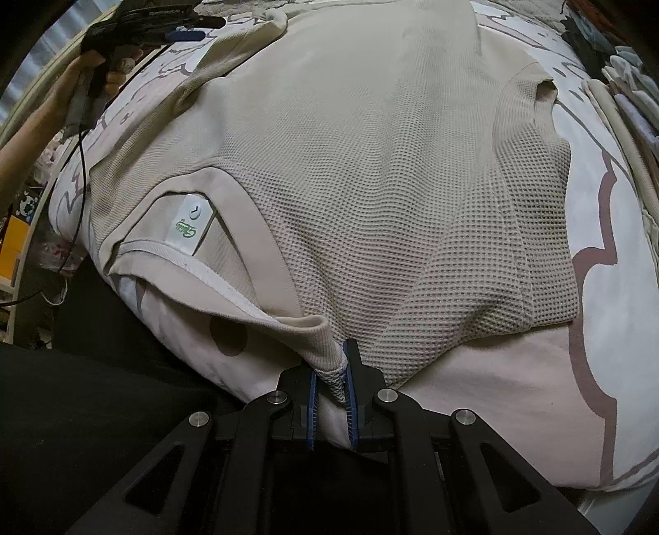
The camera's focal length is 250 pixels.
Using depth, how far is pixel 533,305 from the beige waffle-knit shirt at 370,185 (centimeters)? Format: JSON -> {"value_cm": 10.5}
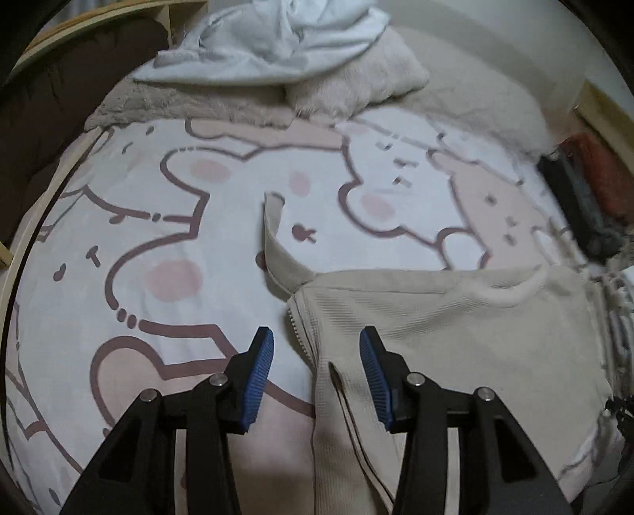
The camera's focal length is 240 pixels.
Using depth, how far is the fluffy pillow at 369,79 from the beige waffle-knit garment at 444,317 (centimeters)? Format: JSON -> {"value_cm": 44.1}
